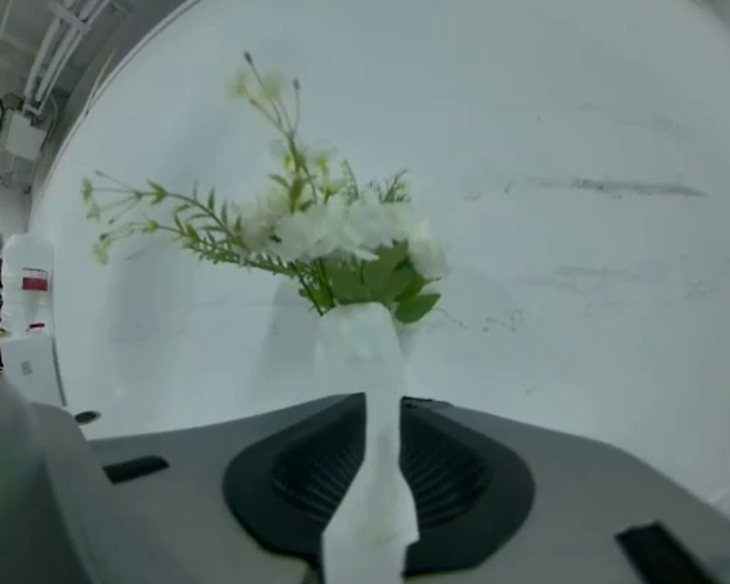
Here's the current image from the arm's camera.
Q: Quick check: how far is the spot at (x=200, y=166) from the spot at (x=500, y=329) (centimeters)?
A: roughly 52.4 centimeters
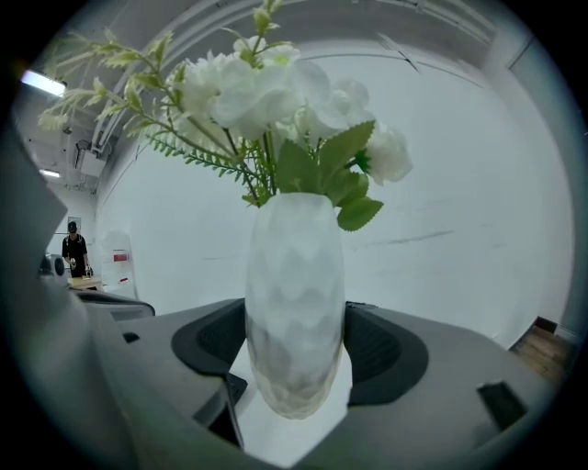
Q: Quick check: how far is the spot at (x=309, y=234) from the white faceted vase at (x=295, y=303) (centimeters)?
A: roughly 3.4 centimeters
